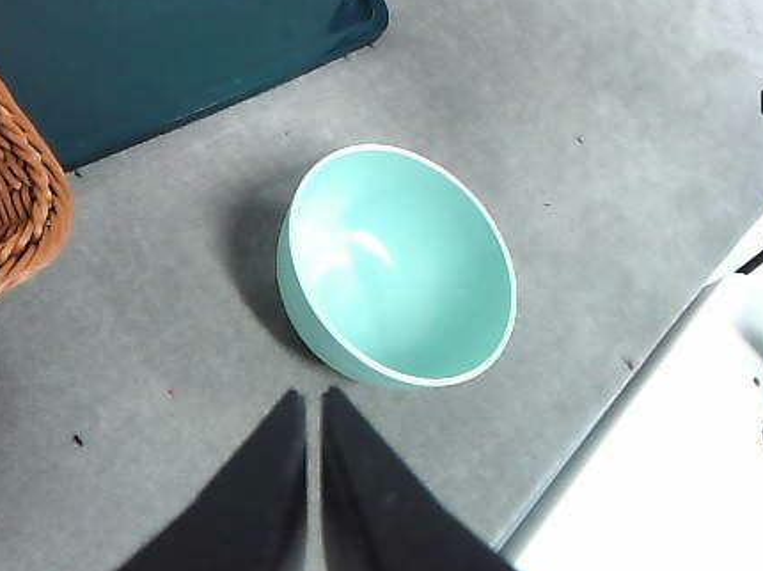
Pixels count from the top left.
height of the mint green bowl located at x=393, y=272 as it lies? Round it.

5 centimetres

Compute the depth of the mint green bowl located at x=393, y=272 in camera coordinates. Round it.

43 centimetres

